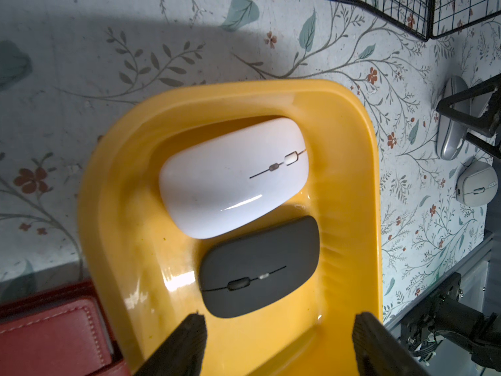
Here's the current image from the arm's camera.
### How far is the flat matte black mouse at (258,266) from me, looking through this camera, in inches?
The depth is 6 inches.

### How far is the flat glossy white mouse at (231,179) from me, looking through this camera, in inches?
The depth is 5 inches.

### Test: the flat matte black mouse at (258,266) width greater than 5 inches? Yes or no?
no

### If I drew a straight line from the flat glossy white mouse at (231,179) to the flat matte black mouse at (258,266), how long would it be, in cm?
~6 centimetres

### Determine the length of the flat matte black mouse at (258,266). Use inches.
Roughly 4 inches at its longest.

